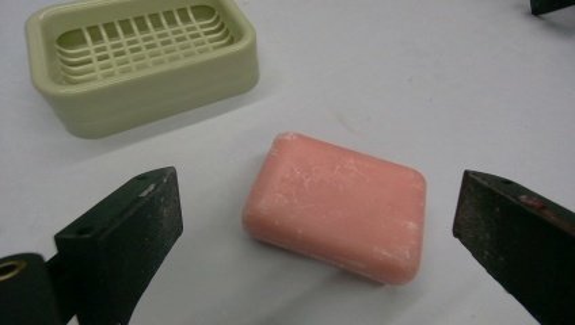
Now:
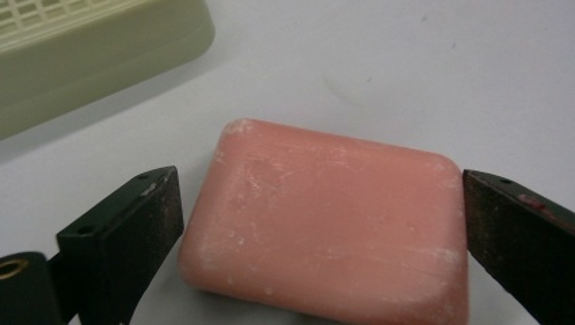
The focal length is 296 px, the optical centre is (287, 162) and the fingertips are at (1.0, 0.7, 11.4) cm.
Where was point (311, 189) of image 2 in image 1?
[328, 178]
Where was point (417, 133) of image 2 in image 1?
[400, 155]
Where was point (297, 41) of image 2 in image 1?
[319, 87]
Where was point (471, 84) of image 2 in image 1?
[441, 127]
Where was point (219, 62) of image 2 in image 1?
[262, 96]
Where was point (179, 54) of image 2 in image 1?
[235, 89]
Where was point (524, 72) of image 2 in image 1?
[479, 122]
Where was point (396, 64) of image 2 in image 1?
[388, 109]
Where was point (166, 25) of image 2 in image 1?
[231, 69]
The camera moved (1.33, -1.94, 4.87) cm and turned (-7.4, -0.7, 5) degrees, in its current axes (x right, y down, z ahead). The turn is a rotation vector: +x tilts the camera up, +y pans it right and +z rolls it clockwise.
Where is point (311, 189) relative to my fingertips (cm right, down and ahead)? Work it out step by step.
Same point in image 1: (328, 178)
Lens distortion: small
Corrected for the turn = (328, 178) rotated by (7.4, 0.7, -5) degrees = (331, 136)
Shift in y = 136 - 189 = -53 px
Pixels from centre = 136 - 162 = -26 px
Depth = (focal length * move down - pixels from centre * move ahead) / shift = (296 * (-1.94) - (-26) * 4.87) / (-53) = (-574.24 - (-126.62)) / (-53) = -447.62 / (-53) = 8.4 cm
Right of the camera = (x - centre x) * depth / focal length = (311 - 287) * 8.4 / 296 = 0.7 cm
Down from the camera = (y - centre y) * depth / focal length = (189 - 162) * 8.4 / 296 = 0.8 cm
Offset = (right, down, depth) - fingertips = (0.7, 0.8, 8.4) - (1.0, 0.7, 11.4) = (-0.3, 0.1, -3.0) cm
Between the fingers? maybe
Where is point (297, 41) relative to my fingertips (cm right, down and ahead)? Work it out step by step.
Same point in image 1: (319, 87)
Lens distortion: small
Corrected for the turn = (319, 87) rotated by (7.4, 0.7, -5) degrees = (315, 42)
Shift in x = 315 - 297 = 18 px
Pixels from centre = 315 - 287 = 28 px
Depth = (focal length * move right - pixels from centre * move ahead) / shift = (296 * 1.33 - 28 * 4.87) / 18 = (393.68 - 136.36) / 18 = 257.32 / 18 = 14.3 cm
Right of the camera = (x - centre x) * depth / focal length = (297 - 287) * 14.3 / 296 = 0.5 cm
Down from the camera = (y - centre y) * depth / focal length = (41 - 162) * 14.3 / 296 = -5.8 cm
Offset = (right, down, depth) - fingertips = (0.5, -5.8, 14.3) - (1.0, 0.7, 11.4) = (-0.5, -6.5, 2.9) cm
Between the fingers? no
